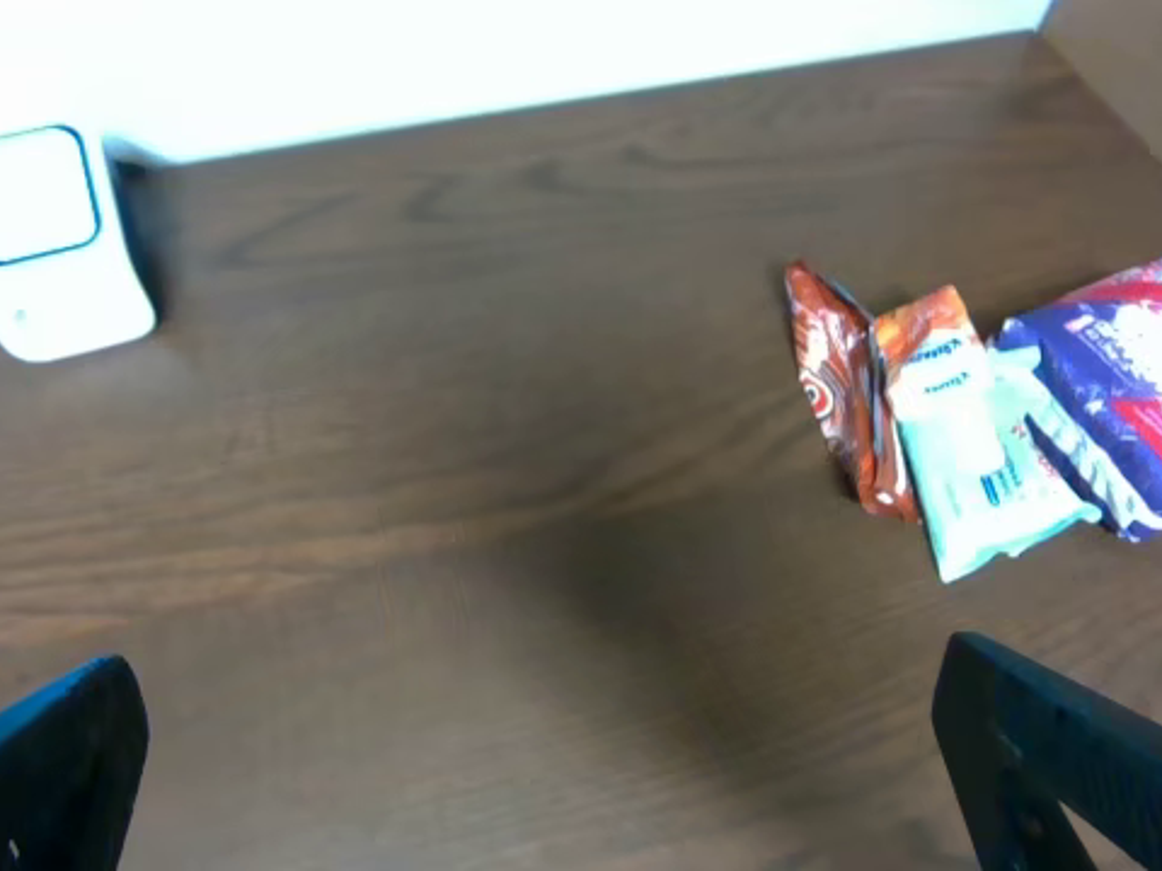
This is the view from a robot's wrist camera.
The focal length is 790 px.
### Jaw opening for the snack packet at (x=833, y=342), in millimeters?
37

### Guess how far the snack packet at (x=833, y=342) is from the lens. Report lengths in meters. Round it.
0.47

